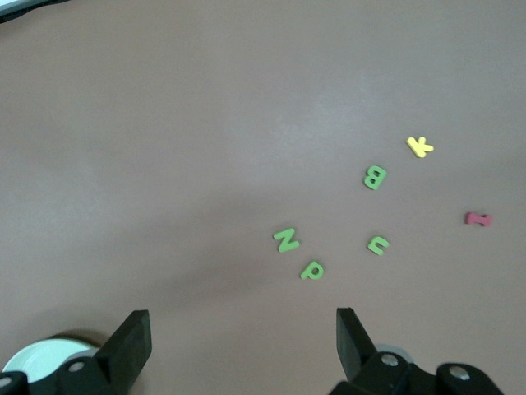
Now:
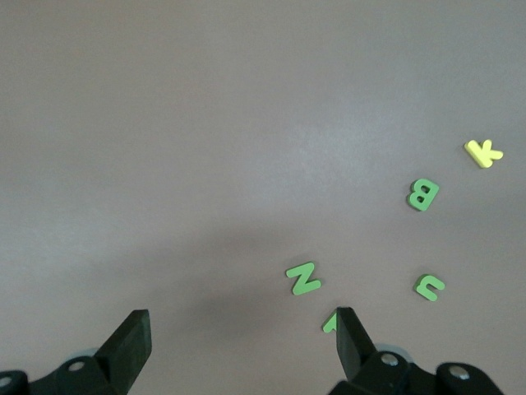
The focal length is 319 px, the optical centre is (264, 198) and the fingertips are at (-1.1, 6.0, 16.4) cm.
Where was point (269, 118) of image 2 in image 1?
[260, 118]
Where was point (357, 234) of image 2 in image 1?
[326, 207]
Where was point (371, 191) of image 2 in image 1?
[337, 174]
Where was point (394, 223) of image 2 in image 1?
[353, 198]
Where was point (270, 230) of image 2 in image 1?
[261, 204]
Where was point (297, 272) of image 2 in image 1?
[281, 235]
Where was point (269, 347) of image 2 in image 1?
[260, 291]
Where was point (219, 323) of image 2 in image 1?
[221, 274]
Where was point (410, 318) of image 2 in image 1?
[364, 267]
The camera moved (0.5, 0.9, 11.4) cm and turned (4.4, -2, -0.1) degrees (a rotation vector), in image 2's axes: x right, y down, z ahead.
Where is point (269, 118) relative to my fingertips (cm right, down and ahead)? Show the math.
In image 1: (260, 118)
Lens distortion: small
Without the rotation = (260, 118) rotated by (-4.4, 2, 0.1) degrees = (271, 144)
Parallax in y = 144 − 118 = 26 px
Pixels from centre = 144 − 198 = -54 px
Depth = (focal length × move down − pixels from centre × move ahead) ÷ parallax = (319 × 0.9 − (-54) × 11.4) ÷ 26 = (287.1 − (-615.6)) ÷ 26 = 902.7 ÷ 26 = 34.7 cm
Right of the camera = (x − centre x) × depth ÷ focal length = (269 − 264) × 34.7 ÷ 319 = 0.5 cm
Down from the camera = (y − centre y) × depth ÷ focal length = (118 − 198) × 34.7 ÷ 319 = -8.7 cm
From the fingertips = (right, down, depth) − fingertips = (0.5, -8.7, 34.7) − (-1.1, 6.0, 16.4) = (1.6, -14.7, 18.3) cm
Between the fingers? no
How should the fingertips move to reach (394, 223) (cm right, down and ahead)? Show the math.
In image 1: (353, 198)
Lens distortion: small
Without the rotation = (353, 198) rotated by (-4.4, 2, 0.1) degrees = (365, 223)
Parallax in x = 365 − 394 = -29 px
Pixels from centre = 365 − 264 = 101 px
Depth = (focal length × move right − pixels from centre × move ahead) ÷ parallax = (319 × 0.5 − 101 × 11.4) ÷ (-29) = (159.5 − 1151.4) ÷ (-29) = -991.9 ÷ (-29) = 34.2 cm
Right of the camera = (x − centre x) × depth ÷ focal length = (394 − 264) × 34.2 ÷ 319 = 13.9 cm
Down from the camera = (y − centre y) × depth ÷ focal length = (223 − 198) × 34.2 ÷ 319 = 2.7 cm
From the fingertips = (right, down, depth) − fingertips = (13.9, 2.7, 34.2) − (-1.1, 6.0, 16.4) = (15.0, -3.3, 17.8) cm
Between the fingers? no
